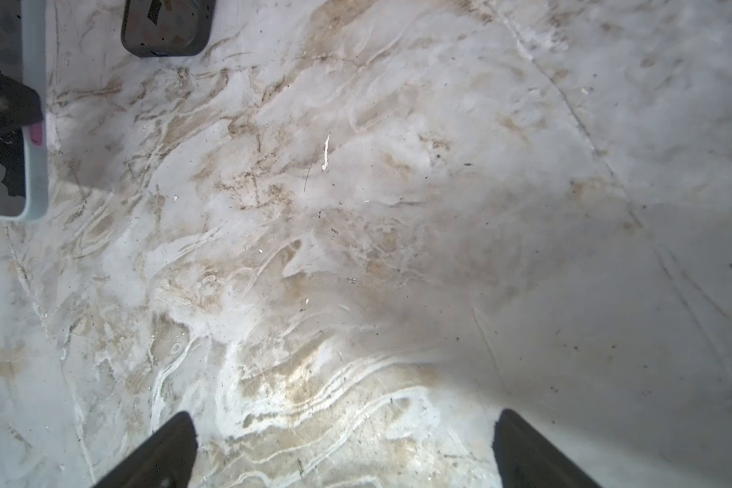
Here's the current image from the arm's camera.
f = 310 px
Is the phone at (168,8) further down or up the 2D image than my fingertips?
up
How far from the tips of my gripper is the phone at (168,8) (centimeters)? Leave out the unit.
25.9
